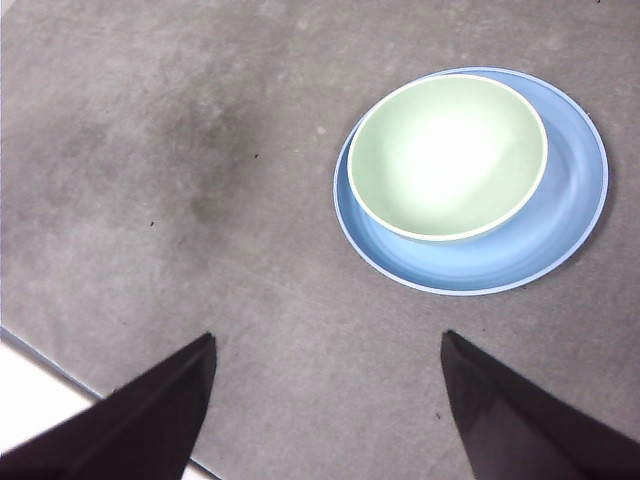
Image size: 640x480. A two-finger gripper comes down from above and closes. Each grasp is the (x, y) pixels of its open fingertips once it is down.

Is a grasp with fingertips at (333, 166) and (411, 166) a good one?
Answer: Yes

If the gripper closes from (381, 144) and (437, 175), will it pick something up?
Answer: No

